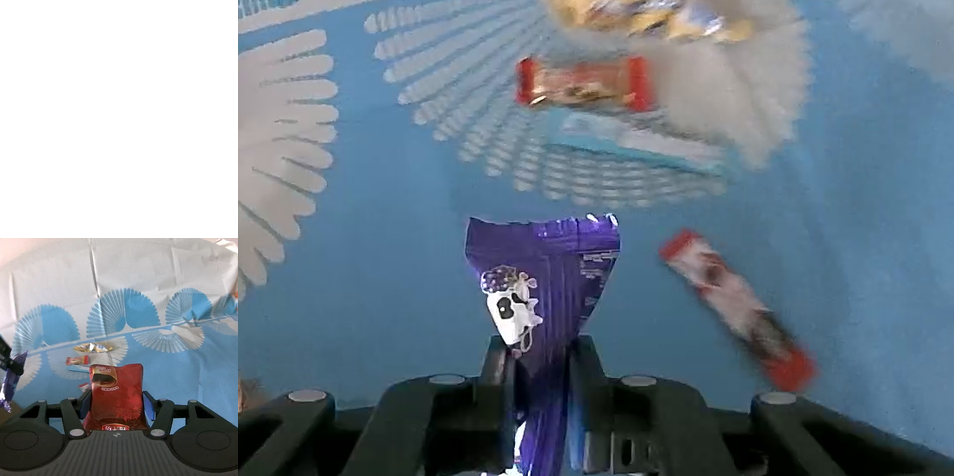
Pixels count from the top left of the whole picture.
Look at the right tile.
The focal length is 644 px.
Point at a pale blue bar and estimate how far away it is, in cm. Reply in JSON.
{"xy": [631, 142], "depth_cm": 34.2}
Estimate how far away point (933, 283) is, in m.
0.32
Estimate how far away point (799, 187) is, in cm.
34.2
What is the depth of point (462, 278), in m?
0.31
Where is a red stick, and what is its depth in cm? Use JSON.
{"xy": [739, 310], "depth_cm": 31.0}
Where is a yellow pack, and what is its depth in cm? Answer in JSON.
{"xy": [648, 13], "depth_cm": 36.8}
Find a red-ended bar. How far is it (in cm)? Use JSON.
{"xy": [584, 82], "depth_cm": 35.4}
